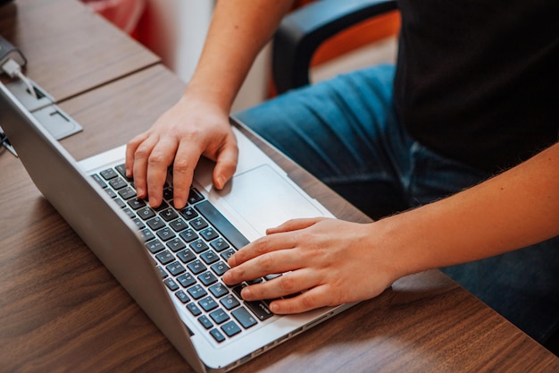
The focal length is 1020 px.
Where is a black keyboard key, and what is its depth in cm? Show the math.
Location: (221, 224)
Edges: (198, 203), (244, 245)
Apparent span = sqrt((244 - 198)^2 + (245 - 203)^2) = 62 px
Physical span ≈ 6.6 cm
Distance from the camera = focal length * physical span / apparent span = 1020 * 6.6 / 62 = 108.6 cm
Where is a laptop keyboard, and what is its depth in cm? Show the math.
Location: (190, 254)
Edges: (119, 165), (249, 327)
Apparent span = sqrt((249 - 119)^2 + (327 - 165)^2) = 208 px
Physical span ≈ 21.6 cm
Distance from the camera = focal length * physical span / apparent span = 1020 * 21.6 / 208 = 105.9 cm
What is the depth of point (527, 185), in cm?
103.4
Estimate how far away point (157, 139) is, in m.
1.162
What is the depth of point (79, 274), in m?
1.052
